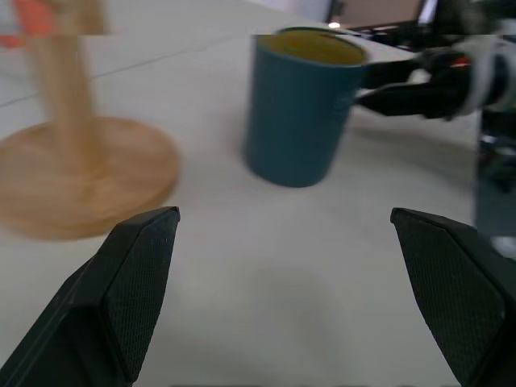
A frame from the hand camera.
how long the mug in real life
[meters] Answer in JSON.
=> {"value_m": 0.119}
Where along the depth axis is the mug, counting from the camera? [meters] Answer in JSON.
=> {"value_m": 0.202}
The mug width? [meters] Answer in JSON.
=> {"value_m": 0.066}
